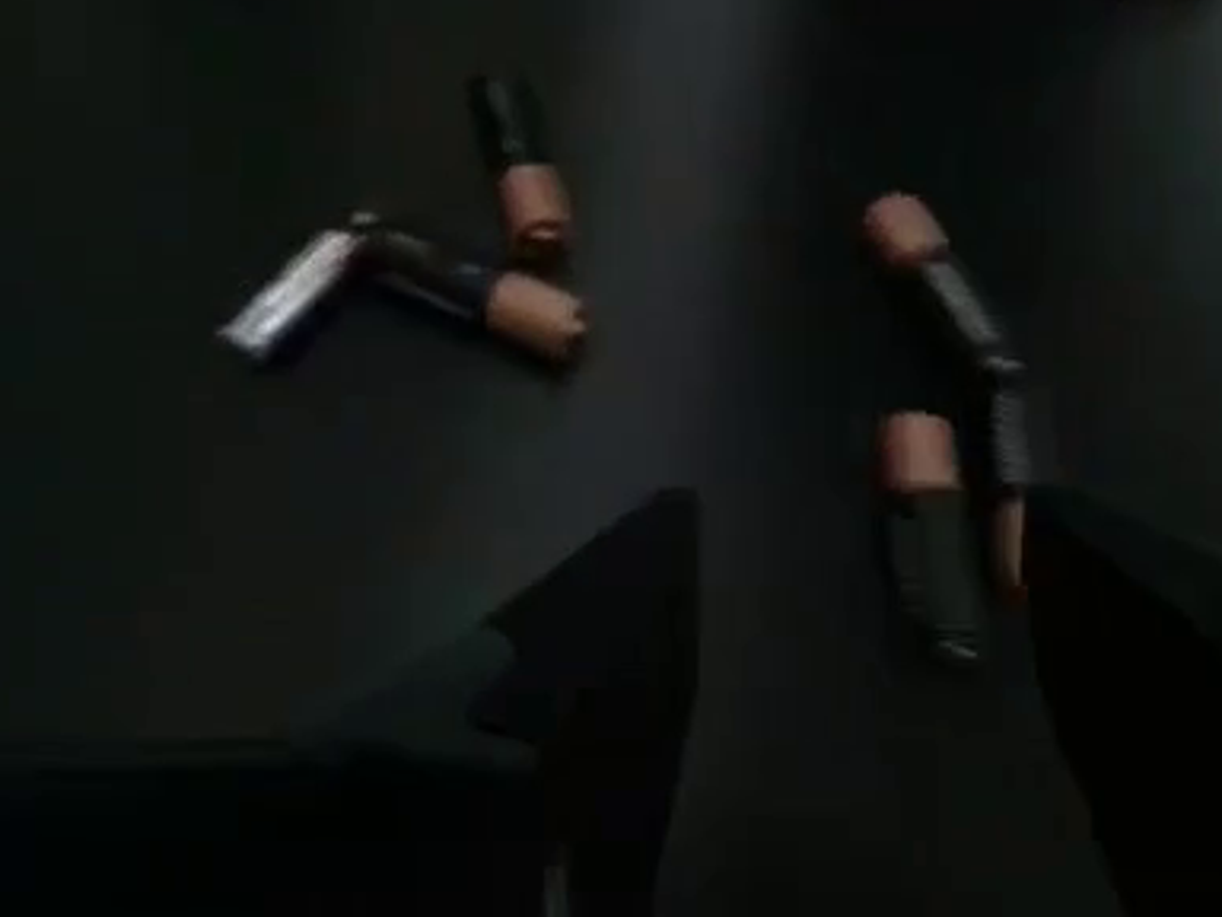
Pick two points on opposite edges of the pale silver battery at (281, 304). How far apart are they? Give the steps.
Real span ≈ 3.2 cm
Opposite edges: (240, 346), (351, 236)
Span in pixels = √((351 − 240)² + (346 − 236)²) = 156 px
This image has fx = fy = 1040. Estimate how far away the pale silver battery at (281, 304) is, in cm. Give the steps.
Depth = focal length × real span ÷ span in pixels = 1040 × 3.2 ÷ 156 = 21.3 cm
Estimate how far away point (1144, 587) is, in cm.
8.0
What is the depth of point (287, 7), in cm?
26.7
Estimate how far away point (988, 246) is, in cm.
25.8
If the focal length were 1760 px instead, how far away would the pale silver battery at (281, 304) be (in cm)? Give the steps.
Depth = focal length × real span ÷ span in pixels = 1760 × 3.2 ÷ 156 = 36.1 cm
